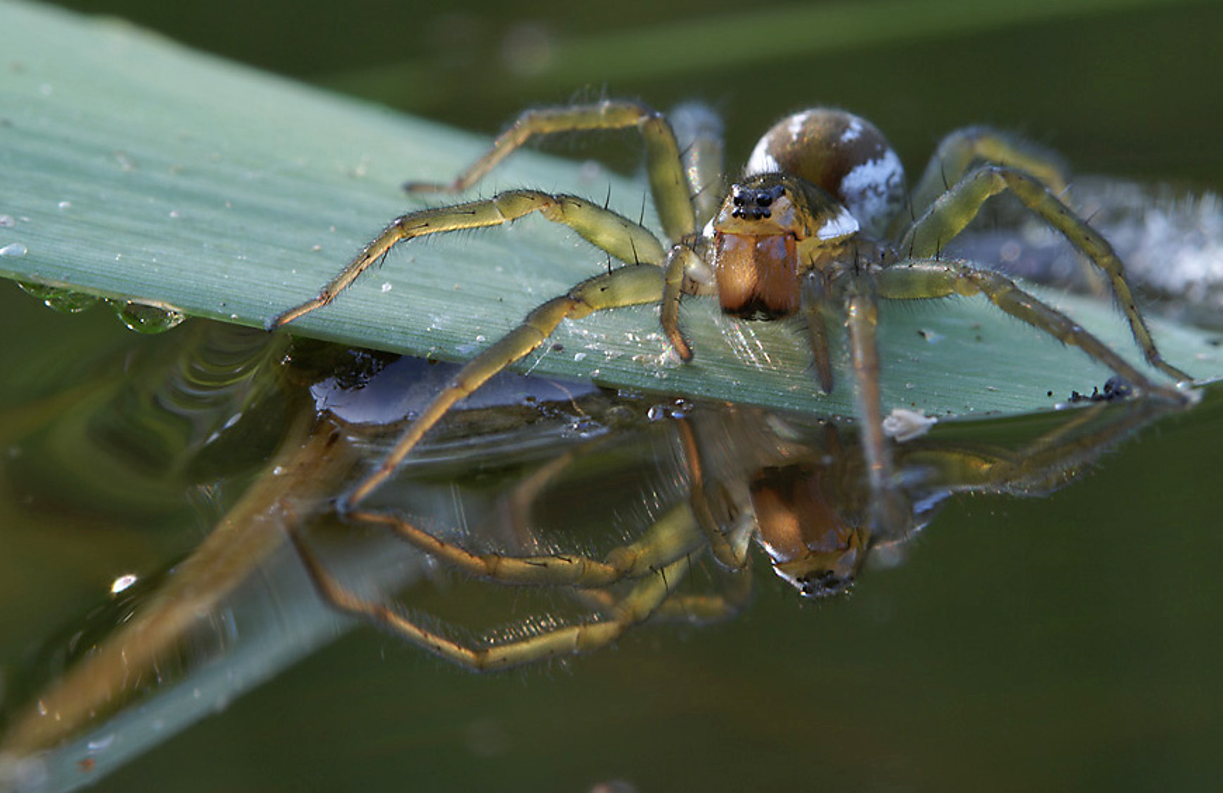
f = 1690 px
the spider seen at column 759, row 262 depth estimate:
5.5 centimetres
